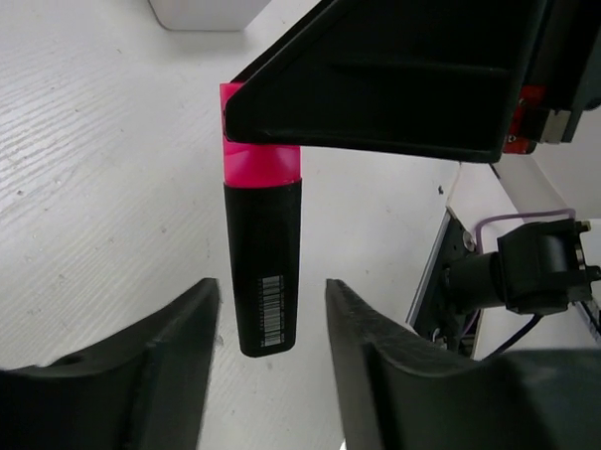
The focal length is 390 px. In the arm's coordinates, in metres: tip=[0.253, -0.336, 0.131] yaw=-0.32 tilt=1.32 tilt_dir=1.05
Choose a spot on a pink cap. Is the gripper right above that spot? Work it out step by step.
Pink cap: pixel (262, 167)
Going straight down, the gripper lands at: (270, 286)
Gap right in the picture ≈ -0.024 m
Gap up in the picture ≈ 0.029 m
Picture right, in the arm's axes = (cos(yaw), sin(yaw)) = (cos(-0.32), sin(-0.32)) = (0.949, -0.315)
Picture up, in the arm's axes = (-sin(yaw), cos(yaw)) = (0.315, 0.949)
Move = gap right × picture right + gap up × picture up = -0.024 × (0.949, -0.315) + 0.029 × (0.315, 0.949) = (-0.014, 0.035) m
Target = tip + move = (0.253, -0.336) + (-0.014, 0.035) = (0.239, -0.301) m
Length of the move = √((-0.014)² + 0.035²) = 0.038 m
Lined up (within 0.02 m)? 0.038 ≥ 0.02, so no
